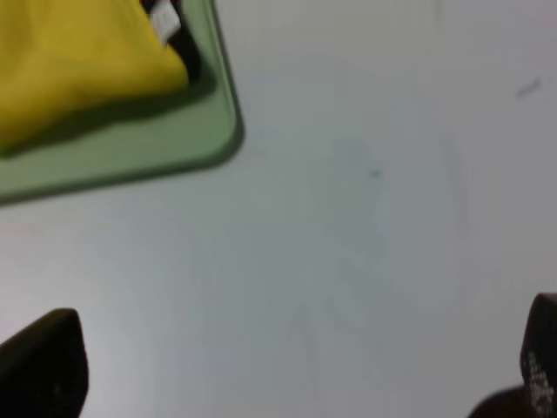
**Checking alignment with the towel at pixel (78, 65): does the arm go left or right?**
Should be left.

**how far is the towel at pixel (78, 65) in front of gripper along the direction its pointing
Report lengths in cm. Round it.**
Approximately 30 centimetres.

